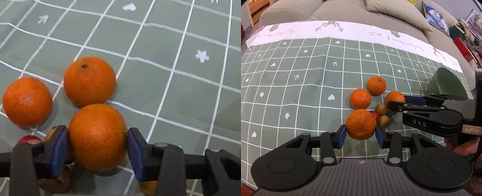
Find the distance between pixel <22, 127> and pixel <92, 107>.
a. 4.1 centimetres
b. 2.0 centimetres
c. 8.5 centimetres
c
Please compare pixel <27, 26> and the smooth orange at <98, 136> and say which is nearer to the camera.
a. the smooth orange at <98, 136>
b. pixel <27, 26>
a
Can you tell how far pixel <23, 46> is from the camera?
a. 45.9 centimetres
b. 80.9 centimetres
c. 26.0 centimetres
c
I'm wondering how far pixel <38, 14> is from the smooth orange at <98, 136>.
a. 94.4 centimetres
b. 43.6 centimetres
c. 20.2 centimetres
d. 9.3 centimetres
c
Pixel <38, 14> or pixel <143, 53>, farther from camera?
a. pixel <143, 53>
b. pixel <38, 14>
b
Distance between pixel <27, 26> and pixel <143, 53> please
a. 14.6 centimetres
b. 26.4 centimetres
a
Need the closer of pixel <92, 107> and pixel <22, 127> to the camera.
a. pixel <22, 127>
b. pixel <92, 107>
b
